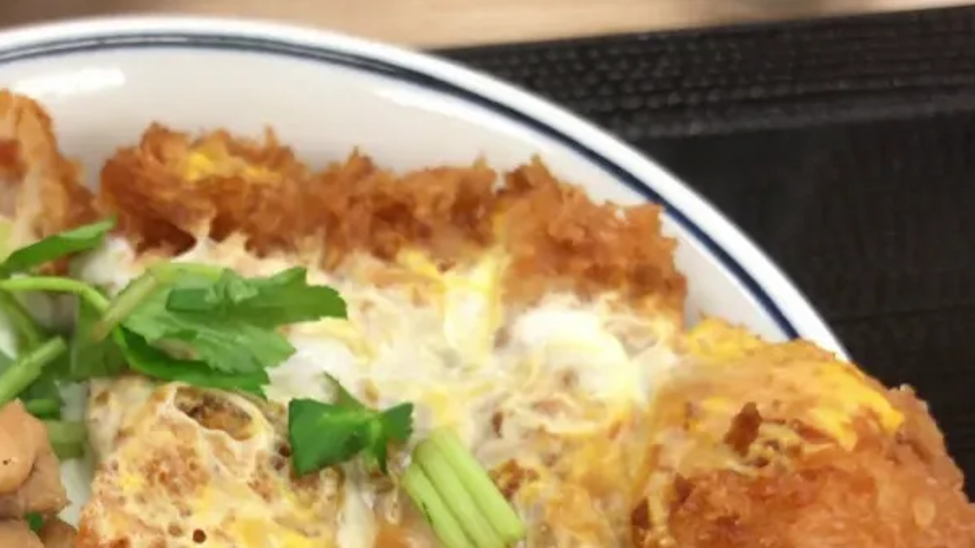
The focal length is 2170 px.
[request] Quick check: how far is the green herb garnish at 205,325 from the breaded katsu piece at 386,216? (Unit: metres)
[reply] 0.034 m.
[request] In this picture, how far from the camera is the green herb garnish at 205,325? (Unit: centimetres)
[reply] 27.4 cm.
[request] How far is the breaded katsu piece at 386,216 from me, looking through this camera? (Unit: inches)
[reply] 11.5 in.
